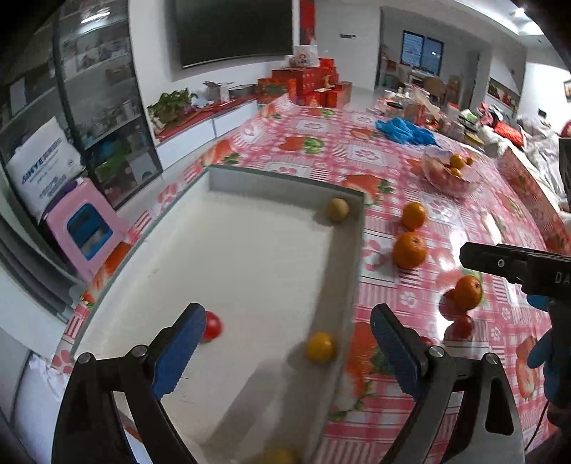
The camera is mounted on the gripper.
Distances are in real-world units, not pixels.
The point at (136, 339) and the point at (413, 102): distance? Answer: 132.8 cm
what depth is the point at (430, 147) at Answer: 32.4 cm
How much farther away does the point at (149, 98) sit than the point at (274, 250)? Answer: 87.3 cm
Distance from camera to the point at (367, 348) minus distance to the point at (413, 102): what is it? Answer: -67.0 cm
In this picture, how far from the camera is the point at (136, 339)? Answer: 15.3 cm
